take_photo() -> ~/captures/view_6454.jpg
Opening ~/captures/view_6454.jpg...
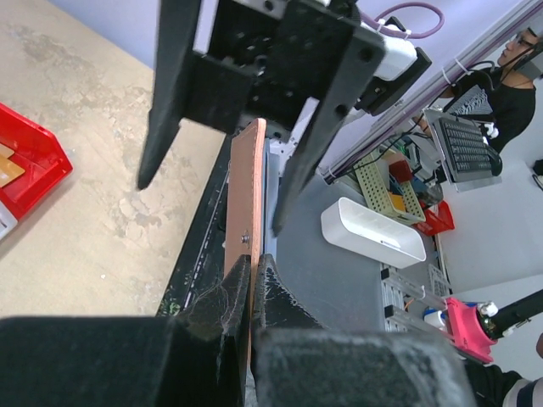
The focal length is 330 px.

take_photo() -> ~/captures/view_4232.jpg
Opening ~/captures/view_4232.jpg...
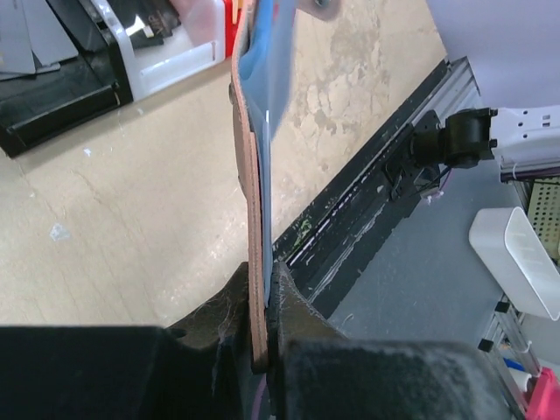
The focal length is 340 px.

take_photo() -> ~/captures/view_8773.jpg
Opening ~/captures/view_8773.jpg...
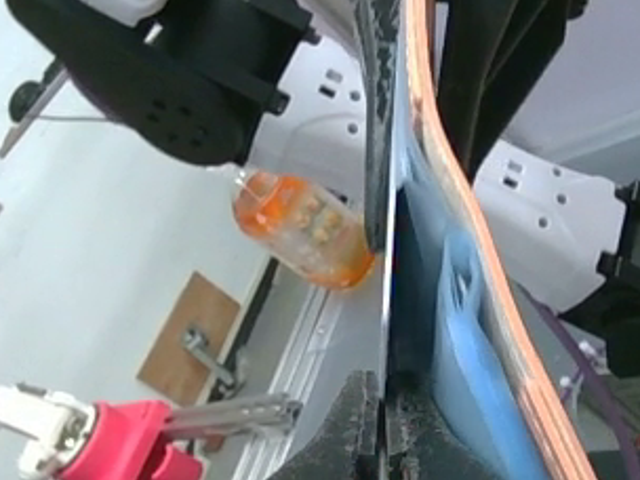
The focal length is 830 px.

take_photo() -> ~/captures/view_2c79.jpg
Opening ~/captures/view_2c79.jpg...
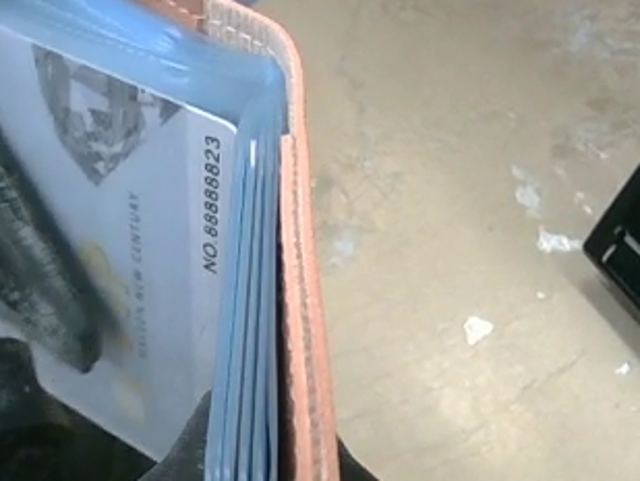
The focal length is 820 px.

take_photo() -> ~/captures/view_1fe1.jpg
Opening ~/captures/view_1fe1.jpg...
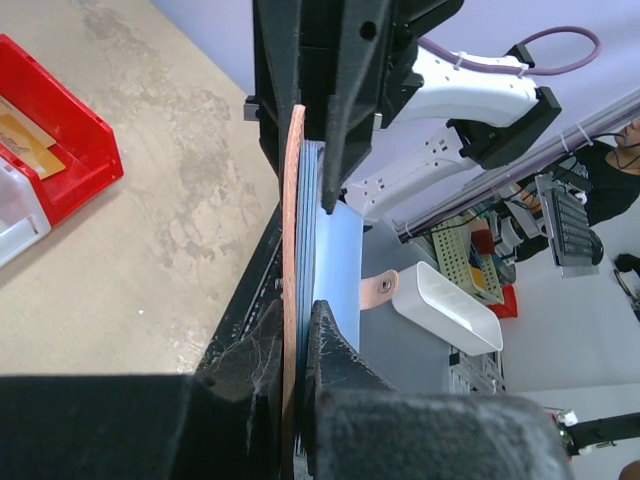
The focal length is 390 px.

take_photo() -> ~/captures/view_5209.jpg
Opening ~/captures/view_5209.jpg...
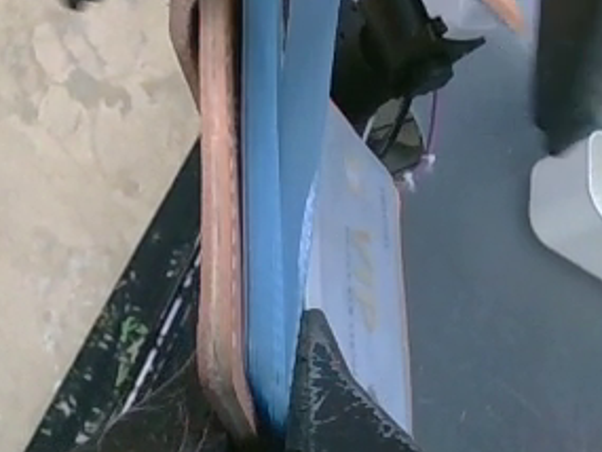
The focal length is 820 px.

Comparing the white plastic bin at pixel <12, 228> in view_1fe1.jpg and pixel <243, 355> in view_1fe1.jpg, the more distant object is the white plastic bin at pixel <12, 228> in view_1fe1.jpg.
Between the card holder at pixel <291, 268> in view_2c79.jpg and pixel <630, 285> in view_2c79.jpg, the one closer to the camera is the card holder at pixel <291, 268> in view_2c79.jpg.
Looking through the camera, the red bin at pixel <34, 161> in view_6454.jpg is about 0.522 m away.
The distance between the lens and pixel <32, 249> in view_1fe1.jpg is 0.420 m.
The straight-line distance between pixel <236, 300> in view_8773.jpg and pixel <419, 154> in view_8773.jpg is 2.967 m.
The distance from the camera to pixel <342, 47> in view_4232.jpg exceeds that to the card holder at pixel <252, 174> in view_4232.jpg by 0.466 m.
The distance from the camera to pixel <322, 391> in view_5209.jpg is 0.103 m.
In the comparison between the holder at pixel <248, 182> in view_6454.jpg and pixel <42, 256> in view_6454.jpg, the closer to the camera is the holder at pixel <248, 182> in view_6454.jpg.
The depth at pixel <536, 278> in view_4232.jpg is 0.847 m.
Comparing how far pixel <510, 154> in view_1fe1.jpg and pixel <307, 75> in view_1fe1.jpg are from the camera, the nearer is pixel <307, 75> in view_1fe1.jpg.
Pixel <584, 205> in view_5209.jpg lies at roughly 0.756 m from the camera.
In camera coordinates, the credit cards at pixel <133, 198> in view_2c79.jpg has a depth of 0.130 m.
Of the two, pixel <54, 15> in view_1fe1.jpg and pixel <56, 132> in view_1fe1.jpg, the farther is pixel <54, 15> in view_1fe1.jpg.
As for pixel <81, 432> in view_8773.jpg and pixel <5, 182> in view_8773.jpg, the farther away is pixel <5, 182> in view_8773.jpg.
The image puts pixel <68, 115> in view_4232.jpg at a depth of 0.305 m.
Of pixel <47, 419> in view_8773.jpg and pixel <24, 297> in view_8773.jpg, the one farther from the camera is pixel <24, 297> in view_8773.jpg.
